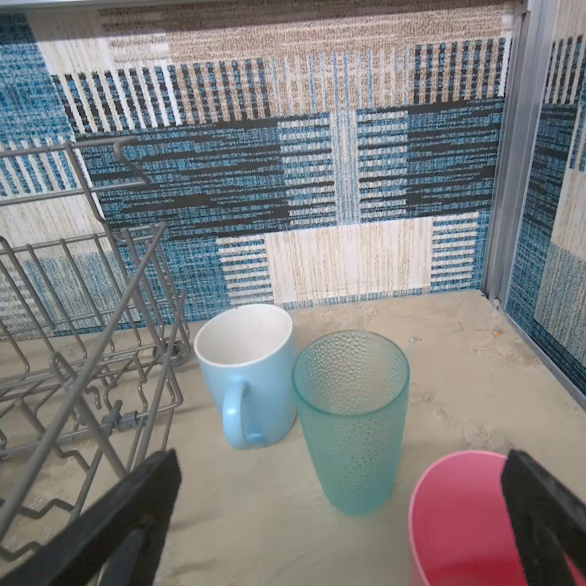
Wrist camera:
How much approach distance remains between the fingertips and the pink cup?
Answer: 55 mm
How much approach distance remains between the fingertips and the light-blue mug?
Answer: 139 mm
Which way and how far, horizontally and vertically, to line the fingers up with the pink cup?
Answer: right by 67 mm, then down by 103 mm
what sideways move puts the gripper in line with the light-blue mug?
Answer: left by 68 mm
